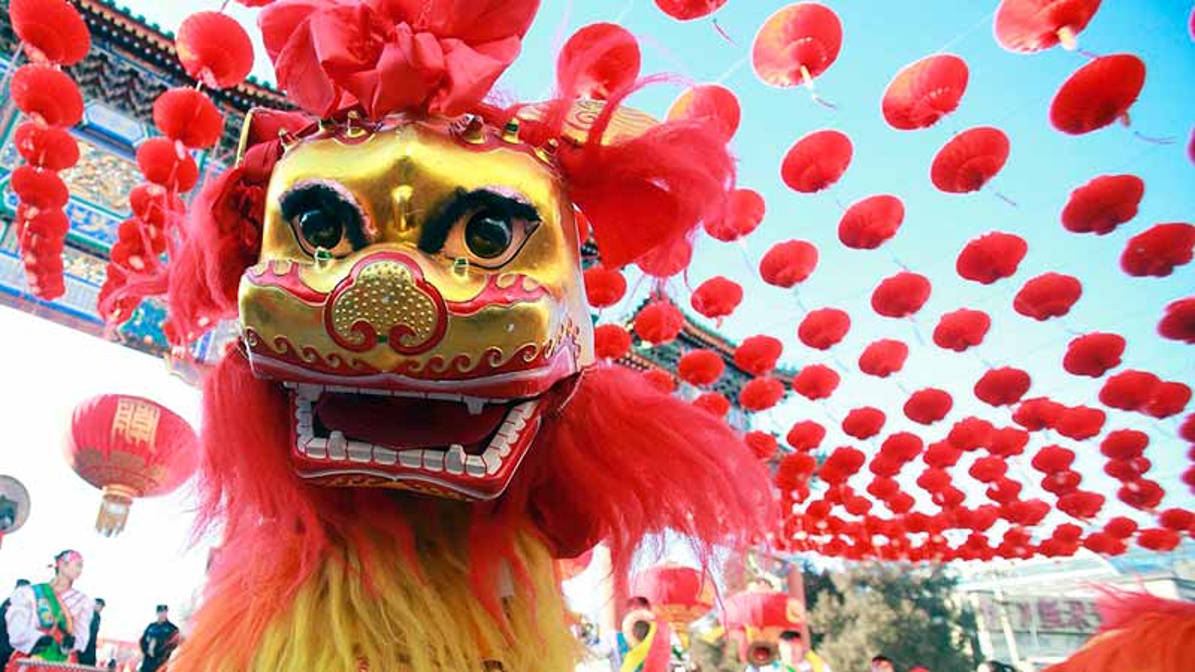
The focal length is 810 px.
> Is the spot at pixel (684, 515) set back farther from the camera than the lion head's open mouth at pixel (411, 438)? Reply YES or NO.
YES
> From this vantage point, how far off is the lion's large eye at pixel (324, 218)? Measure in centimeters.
107.0 cm
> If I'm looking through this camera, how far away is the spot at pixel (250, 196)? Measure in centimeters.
125.0 cm
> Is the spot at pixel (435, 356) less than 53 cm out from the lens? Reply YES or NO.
NO
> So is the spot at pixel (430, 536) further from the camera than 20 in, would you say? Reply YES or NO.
YES
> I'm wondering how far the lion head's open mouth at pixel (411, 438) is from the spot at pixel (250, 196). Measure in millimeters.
497 mm
